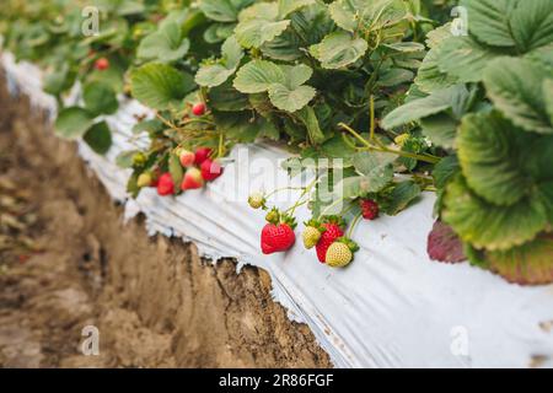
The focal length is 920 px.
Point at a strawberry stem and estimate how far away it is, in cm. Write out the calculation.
Position in the image: (387, 149)
Endpoints: (338, 124), (436, 162)
Span in pixels = √((436 - 338)² + (162 - 124)²) = 105 px
Physical span ≈ 9.6 cm
Depth = focal length × physical span / span in pixels = 920 × 9.6 / 105 = 84.1 cm
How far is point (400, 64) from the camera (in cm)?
99.4
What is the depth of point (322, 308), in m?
0.861
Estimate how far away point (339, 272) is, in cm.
85.5
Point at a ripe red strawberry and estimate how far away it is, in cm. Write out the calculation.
Position in the image: (327, 240)
Endpoints: (318, 259), (336, 224)
Span in pixels = √((336 - 318)² + (259 - 224)²) = 39 px
Physical span ≈ 3.7 cm
Depth = focal length × physical span / span in pixels = 920 × 3.7 / 39 = 87.3 cm
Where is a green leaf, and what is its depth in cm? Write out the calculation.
Position in the image: (492, 219)
Endpoints: (445, 208), (542, 230)
Span in pixels = √((542 - 445)² + (230 - 208)²) = 99 px
Physical span ≈ 7.7 cm
Depth = focal length × physical span / span in pixels = 920 × 7.7 / 99 = 71.6 cm
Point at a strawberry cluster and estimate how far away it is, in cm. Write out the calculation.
Position in the image: (311, 235)
Endpoints: (250, 205), (358, 248)
Span in pixels = √((358 - 250)² + (248 - 205)²) = 116 px
Physical span ≈ 10.9 cm
Depth = focal length × physical span / span in pixels = 920 × 10.9 / 116 = 86.4 cm
